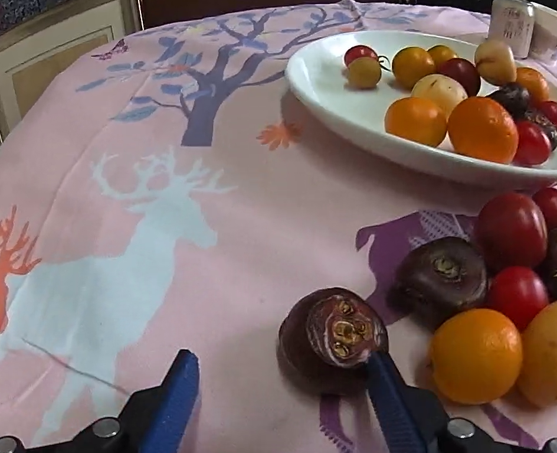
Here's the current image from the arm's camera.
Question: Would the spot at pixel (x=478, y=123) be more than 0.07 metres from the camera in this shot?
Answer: Yes

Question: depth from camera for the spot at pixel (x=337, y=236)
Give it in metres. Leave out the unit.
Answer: 0.184

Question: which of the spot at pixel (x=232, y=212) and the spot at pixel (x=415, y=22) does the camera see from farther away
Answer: spot at pixel (x=415, y=22)

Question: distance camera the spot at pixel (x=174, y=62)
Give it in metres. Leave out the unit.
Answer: 0.394

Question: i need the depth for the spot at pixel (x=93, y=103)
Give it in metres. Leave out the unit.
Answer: 0.331

